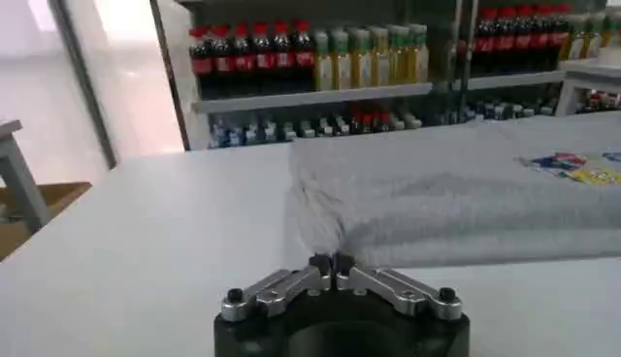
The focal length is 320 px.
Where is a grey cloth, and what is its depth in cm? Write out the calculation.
Location: (423, 197)
Edge pixels: (295, 203), (593, 185)
Apparent size = √((593 - 295)² + (203 - 185)²) = 299 px
Physical size ≈ 27.7 cm
Depth = focal length × physical size / apparent size = 320 × 27.7 / 299 = 29.6 cm
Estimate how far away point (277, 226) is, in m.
0.27
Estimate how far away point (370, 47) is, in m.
1.16
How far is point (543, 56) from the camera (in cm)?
125.0
